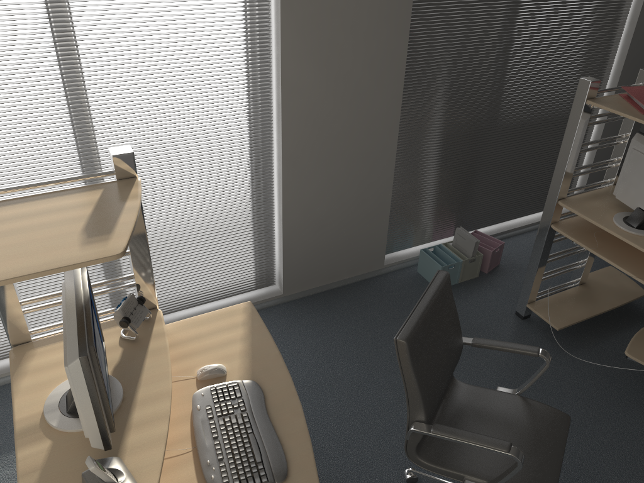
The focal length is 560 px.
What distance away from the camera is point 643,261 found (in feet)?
9.66

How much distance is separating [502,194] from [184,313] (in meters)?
2.57

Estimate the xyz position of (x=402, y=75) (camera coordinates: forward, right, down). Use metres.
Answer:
(3.31, 0.48, -0.99)

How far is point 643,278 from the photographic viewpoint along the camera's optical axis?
2818 millimetres

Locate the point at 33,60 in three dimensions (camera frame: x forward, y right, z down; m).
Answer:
(2.55, -1.32, -0.83)

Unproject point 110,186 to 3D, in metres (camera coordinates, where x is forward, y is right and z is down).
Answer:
(1.88, -0.71, -0.19)

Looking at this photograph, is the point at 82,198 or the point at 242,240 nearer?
the point at 82,198

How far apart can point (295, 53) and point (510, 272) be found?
2283 mm

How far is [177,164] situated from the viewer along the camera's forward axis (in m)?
3.00

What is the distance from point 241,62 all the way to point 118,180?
1.34m

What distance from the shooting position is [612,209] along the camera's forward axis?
310 centimetres

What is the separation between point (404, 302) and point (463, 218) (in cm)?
96

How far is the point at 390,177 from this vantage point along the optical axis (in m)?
3.65

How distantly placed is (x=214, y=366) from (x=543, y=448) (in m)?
1.31

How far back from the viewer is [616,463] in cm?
274

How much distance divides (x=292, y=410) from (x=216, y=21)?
6.14 feet

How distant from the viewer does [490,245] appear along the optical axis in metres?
4.14

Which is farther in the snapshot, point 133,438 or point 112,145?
point 112,145

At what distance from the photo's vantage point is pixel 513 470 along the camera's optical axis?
1879 mm

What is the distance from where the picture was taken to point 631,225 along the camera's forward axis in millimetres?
2926

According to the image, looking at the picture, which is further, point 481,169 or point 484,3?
point 481,169

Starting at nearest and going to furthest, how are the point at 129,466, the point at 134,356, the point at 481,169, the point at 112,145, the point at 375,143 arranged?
1. the point at 129,466
2. the point at 134,356
3. the point at 112,145
4. the point at 375,143
5. the point at 481,169

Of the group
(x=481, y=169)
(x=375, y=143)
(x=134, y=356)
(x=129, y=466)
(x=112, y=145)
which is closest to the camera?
(x=129, y=466)
